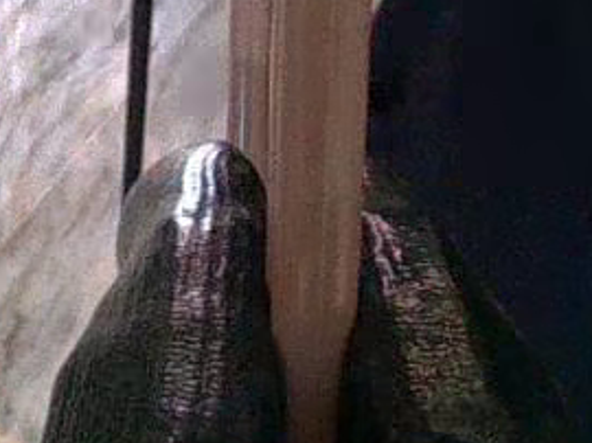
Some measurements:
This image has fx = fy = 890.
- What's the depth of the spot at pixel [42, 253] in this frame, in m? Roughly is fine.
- 0.89 metres
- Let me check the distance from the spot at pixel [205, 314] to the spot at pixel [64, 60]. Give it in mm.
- 1011 millimetres
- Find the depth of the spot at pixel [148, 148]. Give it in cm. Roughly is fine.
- 97 centimetres
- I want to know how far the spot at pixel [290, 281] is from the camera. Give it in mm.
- 68 millimetres
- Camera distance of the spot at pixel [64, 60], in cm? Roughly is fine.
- 102 centimetres
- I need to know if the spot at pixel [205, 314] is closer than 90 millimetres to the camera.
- yes
